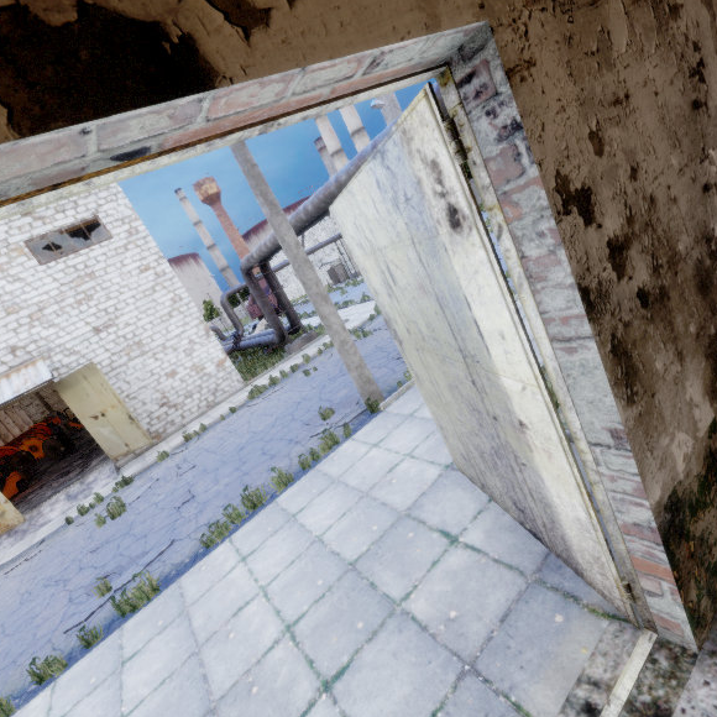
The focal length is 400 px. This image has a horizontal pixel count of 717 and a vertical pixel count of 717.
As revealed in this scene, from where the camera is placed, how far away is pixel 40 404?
191 ft

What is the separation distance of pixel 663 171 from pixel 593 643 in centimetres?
339

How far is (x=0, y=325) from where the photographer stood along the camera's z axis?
1507 cm

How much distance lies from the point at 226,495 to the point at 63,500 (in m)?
10.9

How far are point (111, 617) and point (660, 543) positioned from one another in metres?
8.05

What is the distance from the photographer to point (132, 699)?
4694 millimetres

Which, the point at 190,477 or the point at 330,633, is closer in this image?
the point at 330,633

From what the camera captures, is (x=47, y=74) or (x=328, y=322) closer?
(x=47, y=74)

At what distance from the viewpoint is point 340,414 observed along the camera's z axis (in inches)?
390

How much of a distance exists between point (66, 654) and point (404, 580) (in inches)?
237

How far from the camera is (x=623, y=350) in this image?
2139mm

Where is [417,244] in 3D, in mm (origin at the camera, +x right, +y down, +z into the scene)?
(428, -826, 2923)

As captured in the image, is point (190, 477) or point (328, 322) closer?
point (328, 322)

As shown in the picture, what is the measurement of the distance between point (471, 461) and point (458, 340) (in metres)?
2.12

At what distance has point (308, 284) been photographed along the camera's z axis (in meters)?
8.60

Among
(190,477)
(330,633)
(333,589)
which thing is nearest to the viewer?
(330,633)

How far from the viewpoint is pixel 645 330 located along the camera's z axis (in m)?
2.27

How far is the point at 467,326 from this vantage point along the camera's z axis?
286 cm

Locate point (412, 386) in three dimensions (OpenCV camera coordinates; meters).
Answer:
(1.28, 0.69, 9.40)

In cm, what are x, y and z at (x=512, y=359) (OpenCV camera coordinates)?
(98, 1, 251)

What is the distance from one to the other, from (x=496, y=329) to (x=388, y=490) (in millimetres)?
4254

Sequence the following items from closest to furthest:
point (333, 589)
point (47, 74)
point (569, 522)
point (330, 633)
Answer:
point (47, 74)
point (569, 522)
point (330, 633)
point (333, 589)

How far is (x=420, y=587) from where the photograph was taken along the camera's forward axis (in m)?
4.21
